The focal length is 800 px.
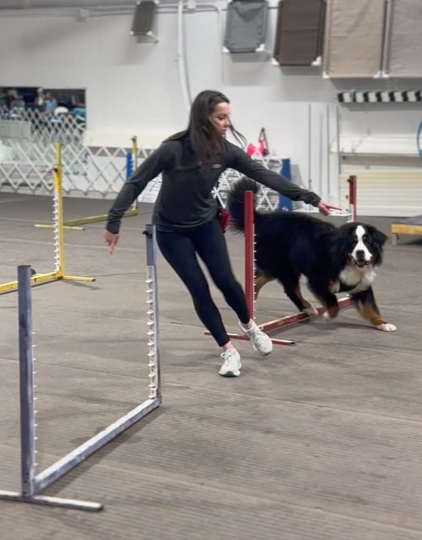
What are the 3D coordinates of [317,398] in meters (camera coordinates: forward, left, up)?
(3.70, -0.50, -0.60)

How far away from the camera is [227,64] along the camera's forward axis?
12.0 metres

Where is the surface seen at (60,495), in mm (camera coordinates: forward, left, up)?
(2689, 507, -764)

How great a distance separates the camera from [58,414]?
3500 millimetres

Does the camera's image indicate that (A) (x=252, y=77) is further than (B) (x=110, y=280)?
Yes

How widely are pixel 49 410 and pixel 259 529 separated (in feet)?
4.63

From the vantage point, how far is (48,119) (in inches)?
530

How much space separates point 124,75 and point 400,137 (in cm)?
455

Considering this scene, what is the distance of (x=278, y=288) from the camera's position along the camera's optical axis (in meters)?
6.37

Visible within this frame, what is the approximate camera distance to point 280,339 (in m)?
4.72

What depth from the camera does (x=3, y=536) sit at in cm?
243

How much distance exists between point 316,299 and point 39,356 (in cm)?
179

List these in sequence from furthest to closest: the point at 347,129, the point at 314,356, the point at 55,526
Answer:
the point at 347,129 > the point at 314,356 > the point at 55,526

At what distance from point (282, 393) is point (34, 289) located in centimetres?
301

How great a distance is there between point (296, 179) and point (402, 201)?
167 cm

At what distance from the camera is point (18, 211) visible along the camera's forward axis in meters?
11.2

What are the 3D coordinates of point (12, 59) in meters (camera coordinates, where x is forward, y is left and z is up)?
(13.62, 3.40, 3.60)

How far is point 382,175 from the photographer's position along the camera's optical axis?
11.0 m

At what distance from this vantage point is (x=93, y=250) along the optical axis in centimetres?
812

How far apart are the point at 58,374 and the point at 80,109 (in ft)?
32.4

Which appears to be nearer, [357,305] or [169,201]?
[169,201]

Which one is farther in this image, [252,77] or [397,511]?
[252,77]

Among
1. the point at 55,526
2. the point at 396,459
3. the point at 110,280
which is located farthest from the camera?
the point at 110,280
